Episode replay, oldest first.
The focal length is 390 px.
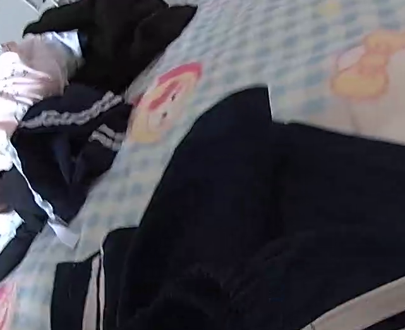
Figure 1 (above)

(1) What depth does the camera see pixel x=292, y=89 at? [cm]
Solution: 27.2 centimeters.
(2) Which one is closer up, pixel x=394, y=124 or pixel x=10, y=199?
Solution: Pixel x=394, y=124.
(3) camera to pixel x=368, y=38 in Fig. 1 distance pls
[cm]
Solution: 25.7 centimeters.
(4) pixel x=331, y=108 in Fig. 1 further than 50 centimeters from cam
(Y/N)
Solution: N.
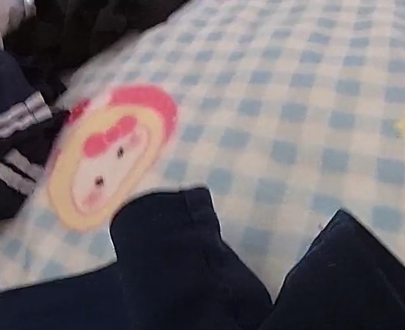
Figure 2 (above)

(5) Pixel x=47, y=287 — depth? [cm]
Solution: 20.1 centimeters.
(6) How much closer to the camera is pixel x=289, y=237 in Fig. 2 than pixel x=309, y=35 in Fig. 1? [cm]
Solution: 14.6 centimeters.
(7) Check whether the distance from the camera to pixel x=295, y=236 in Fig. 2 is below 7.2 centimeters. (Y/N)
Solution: N.
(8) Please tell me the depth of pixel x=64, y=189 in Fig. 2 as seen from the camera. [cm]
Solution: 25.6 centimeters.
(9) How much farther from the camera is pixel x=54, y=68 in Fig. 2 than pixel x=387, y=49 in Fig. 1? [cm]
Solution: 14.5 centimeters.
